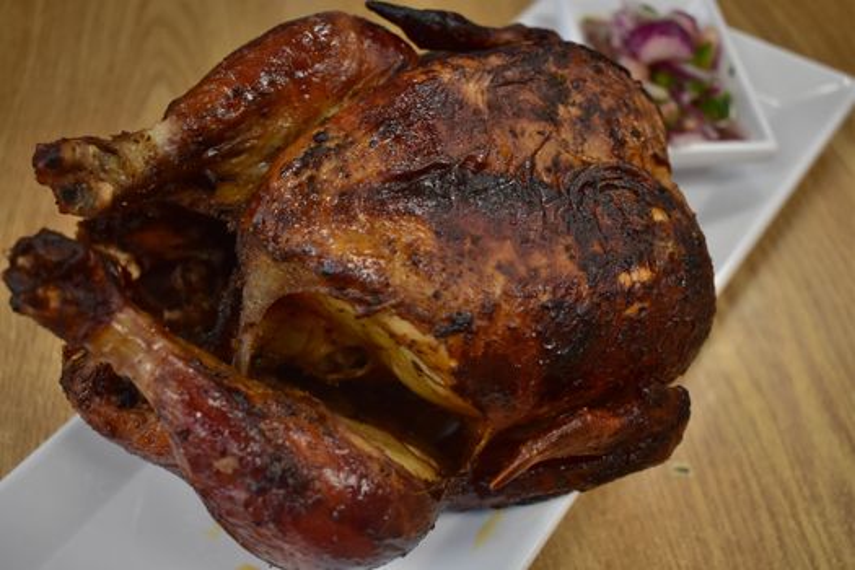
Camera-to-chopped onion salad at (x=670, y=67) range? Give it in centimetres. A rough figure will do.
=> 48
